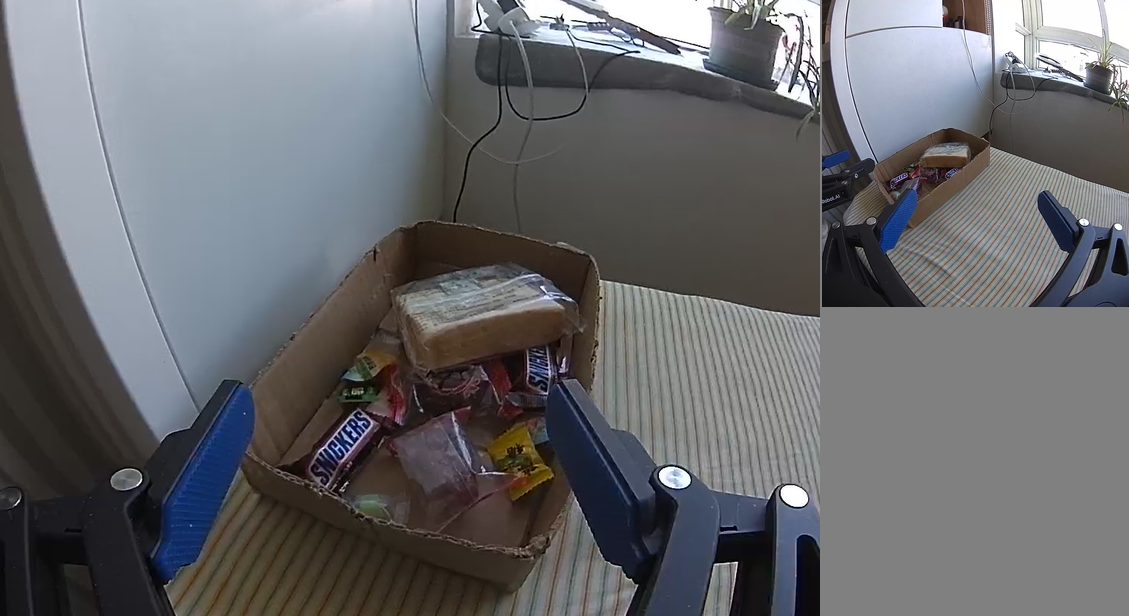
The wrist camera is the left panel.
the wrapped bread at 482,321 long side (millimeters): 117
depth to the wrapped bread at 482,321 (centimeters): 28.9
